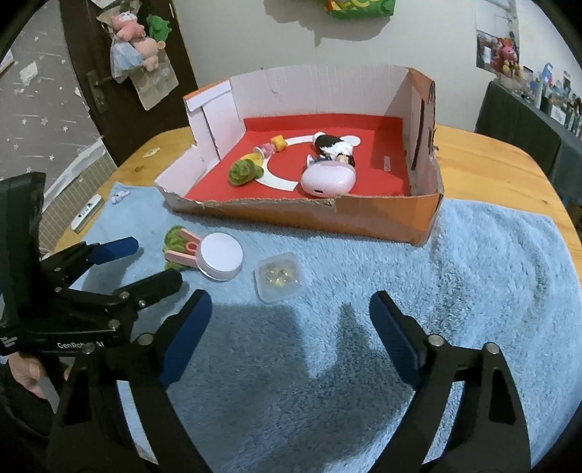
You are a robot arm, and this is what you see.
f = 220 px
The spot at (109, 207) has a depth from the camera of 12 in.
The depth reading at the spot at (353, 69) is 9 in.
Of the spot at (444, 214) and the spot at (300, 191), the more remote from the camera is the spot at (300, 191).
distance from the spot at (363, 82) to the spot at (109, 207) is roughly 18 in
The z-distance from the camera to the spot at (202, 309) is 4 in.
